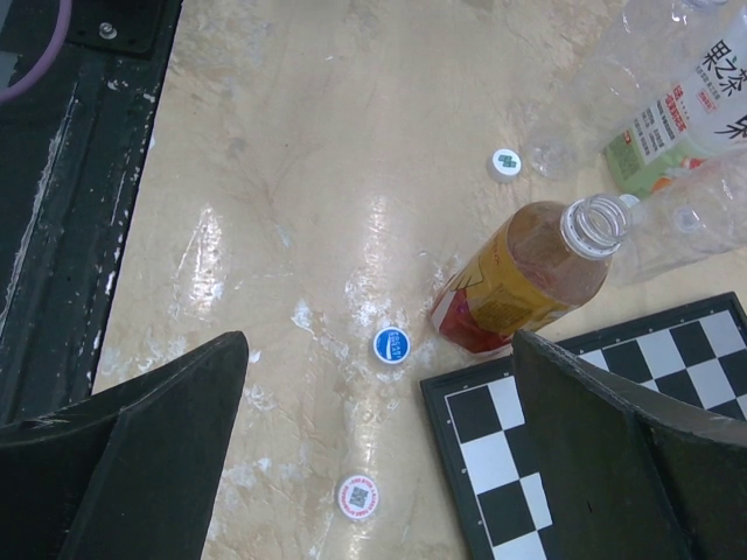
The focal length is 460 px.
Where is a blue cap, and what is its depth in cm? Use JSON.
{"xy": [393, 345], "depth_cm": 35.2}
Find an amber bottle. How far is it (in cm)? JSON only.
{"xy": [519, 281], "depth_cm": 25.3}
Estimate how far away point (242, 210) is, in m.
0.379
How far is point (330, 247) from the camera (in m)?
0.383
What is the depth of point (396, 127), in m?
0.432
